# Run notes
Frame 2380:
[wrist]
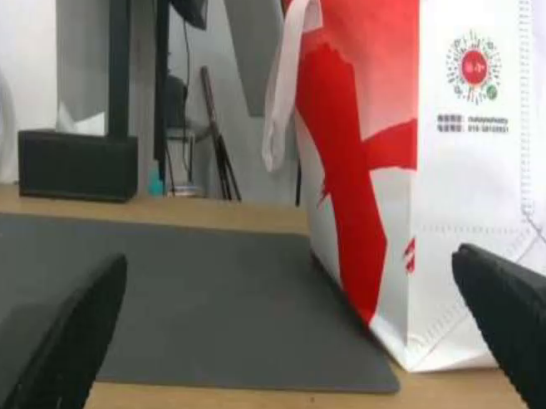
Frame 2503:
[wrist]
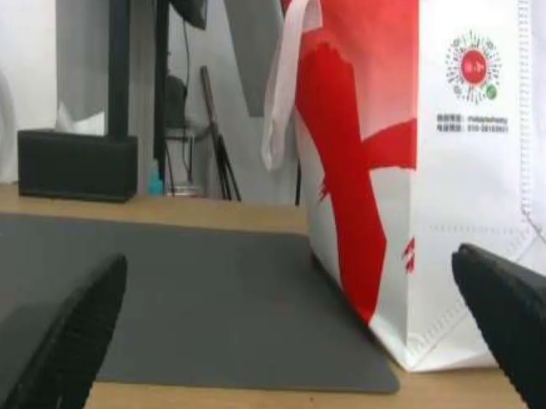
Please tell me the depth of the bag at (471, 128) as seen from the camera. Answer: approx. 319 mm
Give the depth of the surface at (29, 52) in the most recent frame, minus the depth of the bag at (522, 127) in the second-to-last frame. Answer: 505 mm
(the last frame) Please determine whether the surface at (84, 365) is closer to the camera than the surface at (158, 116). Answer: yep
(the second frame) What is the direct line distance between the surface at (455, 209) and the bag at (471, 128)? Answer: approx. 49 mm
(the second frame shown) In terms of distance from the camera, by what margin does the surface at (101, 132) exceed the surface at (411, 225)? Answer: approx. 489 mm
